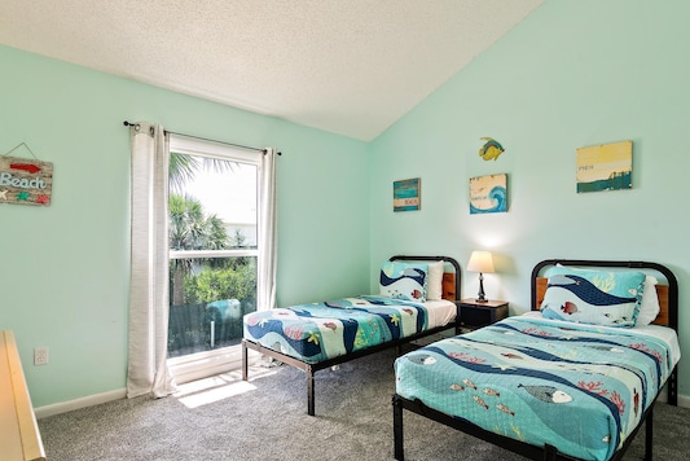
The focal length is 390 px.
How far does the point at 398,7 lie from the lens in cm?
298

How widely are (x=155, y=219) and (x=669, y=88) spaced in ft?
12.7

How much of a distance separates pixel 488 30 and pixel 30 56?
139 inches

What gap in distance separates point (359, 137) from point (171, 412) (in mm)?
3427

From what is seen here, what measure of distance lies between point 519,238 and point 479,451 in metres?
2.00

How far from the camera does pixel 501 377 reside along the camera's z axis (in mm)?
1718

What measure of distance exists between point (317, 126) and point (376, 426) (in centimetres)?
303

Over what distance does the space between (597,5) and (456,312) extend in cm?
278

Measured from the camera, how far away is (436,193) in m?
4.14

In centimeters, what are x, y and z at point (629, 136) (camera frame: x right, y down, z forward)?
(215, -71, 296)

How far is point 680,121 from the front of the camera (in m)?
2.76

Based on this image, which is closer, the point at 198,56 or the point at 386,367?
the point at 198,56

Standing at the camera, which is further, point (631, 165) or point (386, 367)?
point (386, 367)

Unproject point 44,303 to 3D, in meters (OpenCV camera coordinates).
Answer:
(-2.01, 0.49, 2.55)

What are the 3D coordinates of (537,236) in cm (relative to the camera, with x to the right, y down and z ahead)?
(170, 6, 341)

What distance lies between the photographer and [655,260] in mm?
2830

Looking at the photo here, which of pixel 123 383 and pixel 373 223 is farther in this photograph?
pixel 373 223

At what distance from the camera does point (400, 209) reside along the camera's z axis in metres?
4.45

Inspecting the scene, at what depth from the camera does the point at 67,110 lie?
2687 millimetres

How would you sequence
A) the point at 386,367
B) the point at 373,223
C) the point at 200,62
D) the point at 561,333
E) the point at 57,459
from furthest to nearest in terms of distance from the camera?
the point at 373,223, the point at 386,367, the point at 200,62, the point at 561,333, the point at 57,459

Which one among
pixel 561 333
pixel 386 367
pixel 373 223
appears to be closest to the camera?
pixel 561 333

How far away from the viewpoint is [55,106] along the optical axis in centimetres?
264

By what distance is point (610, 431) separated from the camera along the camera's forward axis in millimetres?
1378
